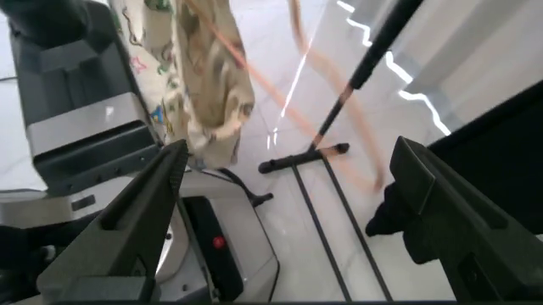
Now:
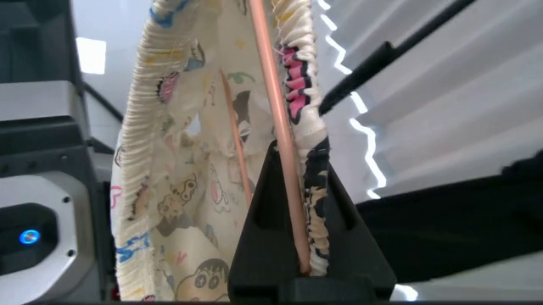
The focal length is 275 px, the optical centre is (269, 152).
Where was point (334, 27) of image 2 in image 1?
[352, 9]
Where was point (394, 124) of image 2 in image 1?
[448, 82]
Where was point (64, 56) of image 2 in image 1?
[123, 73]
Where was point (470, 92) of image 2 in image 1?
[532, 15]
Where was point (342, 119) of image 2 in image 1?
[388, 93]
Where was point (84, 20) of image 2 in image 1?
hidden
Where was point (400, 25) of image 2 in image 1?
out of view
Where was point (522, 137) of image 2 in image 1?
out of view
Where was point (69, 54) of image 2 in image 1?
[127, 71]
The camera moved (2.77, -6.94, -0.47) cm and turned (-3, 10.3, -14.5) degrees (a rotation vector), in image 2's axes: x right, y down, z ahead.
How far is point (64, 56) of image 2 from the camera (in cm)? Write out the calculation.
Same point in image 1: (123, 73)
Lens distortion: small
Without the rotation = (123, 73) rotated by (3, -10.3, 14.5) degrees = (80, 1)
Disparity in y = 1 - 56 = -55 px
Pixels from centre = 1 - 152 = -151 px
Depth = (focal length × move down - pixels from centre × move ahead) / disparity = (275 × (-6.94) - (-151) × (-0.47)) / (-55) = (-1908.5 - 70.97) / (-55) = -1979.47 / (-55) = 36.0 cm
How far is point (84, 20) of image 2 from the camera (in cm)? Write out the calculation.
Same point in image 1: hidden, so can't triangulate
Depth by eye ≈ 105.6 cm
